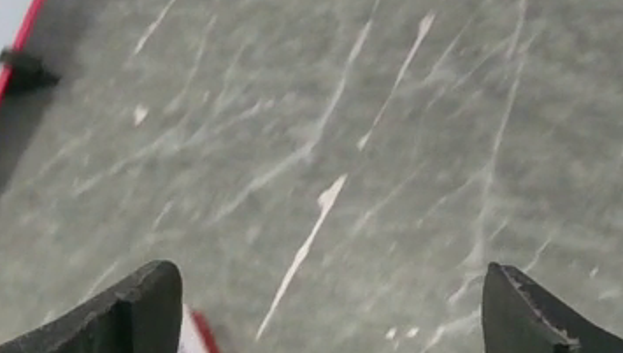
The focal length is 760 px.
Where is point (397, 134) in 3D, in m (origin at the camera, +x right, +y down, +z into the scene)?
(0.048, -0.023, 0.422)

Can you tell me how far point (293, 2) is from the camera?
52.1cm

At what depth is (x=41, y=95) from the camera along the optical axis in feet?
1.97

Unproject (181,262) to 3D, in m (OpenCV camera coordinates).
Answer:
(-0.075, 0.050, 0.446)

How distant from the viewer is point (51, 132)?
57.1 cm

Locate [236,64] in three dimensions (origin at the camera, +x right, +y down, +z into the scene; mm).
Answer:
(-50, -75, 516)

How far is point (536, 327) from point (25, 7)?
567 mm

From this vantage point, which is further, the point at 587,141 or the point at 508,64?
the point at 508,64

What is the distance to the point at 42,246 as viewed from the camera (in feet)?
1.67

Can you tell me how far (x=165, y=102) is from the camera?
20.81 inches

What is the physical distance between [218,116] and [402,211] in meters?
0.16

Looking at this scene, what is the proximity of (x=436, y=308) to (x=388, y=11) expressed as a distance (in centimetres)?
20.3

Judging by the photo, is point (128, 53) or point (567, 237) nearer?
point (567, 237)

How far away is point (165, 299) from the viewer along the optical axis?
0.483ft

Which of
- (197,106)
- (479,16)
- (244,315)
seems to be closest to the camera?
(244,315)

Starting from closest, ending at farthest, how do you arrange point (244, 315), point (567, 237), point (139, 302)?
point (139, 302)
point (567, 237)
point (244, 315)

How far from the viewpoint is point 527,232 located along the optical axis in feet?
1.16

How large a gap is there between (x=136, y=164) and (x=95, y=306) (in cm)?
39.7

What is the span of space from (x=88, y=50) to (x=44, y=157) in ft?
0.32

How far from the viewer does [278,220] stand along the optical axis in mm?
429

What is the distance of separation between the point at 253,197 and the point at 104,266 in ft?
0.35

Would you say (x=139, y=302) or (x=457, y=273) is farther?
(x=457, y=273)

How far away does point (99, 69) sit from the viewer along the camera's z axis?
58.5 centimetres
